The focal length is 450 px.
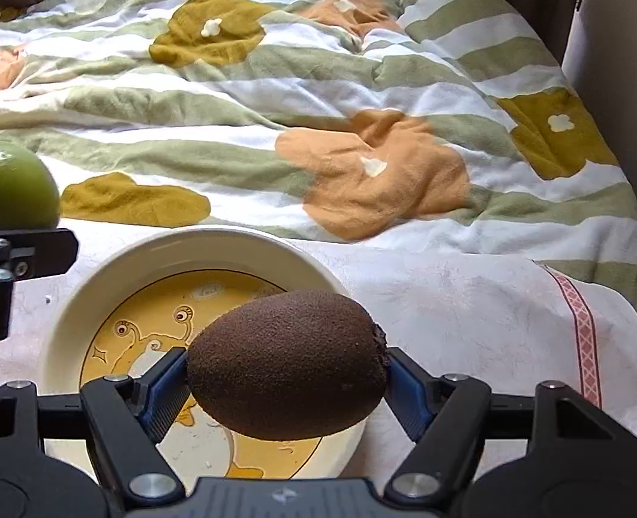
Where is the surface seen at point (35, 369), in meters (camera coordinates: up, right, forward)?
(-0.079, -0.197, 0.261)

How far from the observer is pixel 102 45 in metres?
0.821

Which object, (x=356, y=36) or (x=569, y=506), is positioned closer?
(x=569, y=506)

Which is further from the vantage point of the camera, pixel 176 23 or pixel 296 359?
pixel 176 23

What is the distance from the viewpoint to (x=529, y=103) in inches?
29.22

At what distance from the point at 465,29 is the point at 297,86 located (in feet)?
1.415

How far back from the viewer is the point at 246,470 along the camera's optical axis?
0.758ft

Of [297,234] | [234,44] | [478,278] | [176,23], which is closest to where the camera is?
[478,278]

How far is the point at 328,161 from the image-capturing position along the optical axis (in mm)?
621

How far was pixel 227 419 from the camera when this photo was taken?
0.119 meters

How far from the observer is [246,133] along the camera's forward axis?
2.137ft

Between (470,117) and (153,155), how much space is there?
1.637ft

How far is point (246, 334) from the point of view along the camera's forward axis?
120mm

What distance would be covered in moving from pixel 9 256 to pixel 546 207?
2.115ft

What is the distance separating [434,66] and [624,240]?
1.417 ft

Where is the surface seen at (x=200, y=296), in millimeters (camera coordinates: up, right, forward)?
(-25, -80, 295)

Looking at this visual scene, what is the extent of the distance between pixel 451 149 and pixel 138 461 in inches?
25.33

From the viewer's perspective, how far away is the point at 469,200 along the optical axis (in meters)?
0.603

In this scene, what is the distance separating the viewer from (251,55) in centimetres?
73.4

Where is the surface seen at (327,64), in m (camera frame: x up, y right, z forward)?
(0.328, 0.020, 0.708)

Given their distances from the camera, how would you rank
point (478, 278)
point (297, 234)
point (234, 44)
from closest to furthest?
1. point (478, 278)
2. point (297, 234)
3. point (234, 44)

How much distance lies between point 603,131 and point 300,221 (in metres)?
0.898

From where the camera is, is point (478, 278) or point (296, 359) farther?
point (478, 278)
